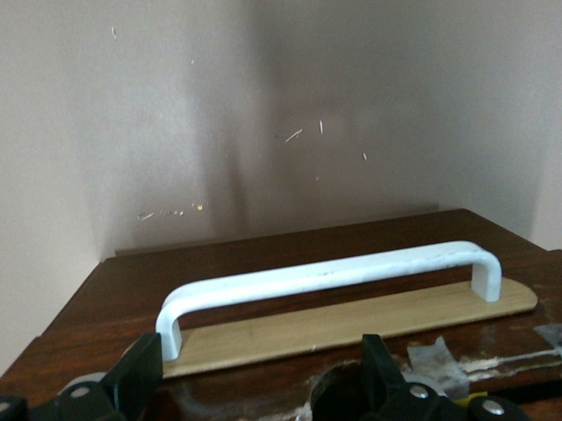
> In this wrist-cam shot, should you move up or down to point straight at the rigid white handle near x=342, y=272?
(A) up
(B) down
A
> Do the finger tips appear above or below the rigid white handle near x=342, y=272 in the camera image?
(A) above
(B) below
B
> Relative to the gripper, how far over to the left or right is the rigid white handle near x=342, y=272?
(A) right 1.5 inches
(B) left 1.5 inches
A
